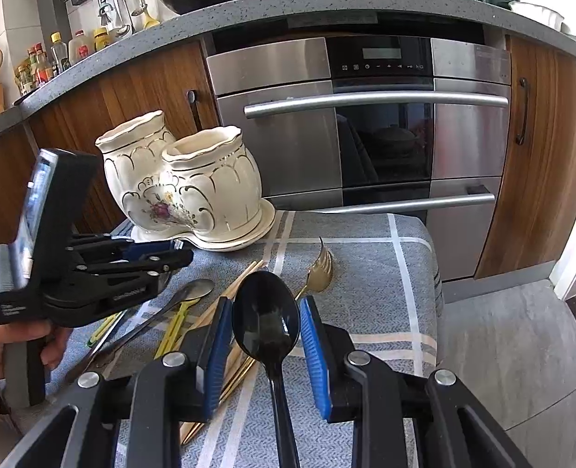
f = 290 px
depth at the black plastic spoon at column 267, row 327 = 11.8 cm
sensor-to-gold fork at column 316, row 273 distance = 24.0 cm
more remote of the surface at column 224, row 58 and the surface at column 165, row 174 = the surface at column 224, row 58
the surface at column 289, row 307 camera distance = 12.3 cm
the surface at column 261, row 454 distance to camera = 13.4 cm
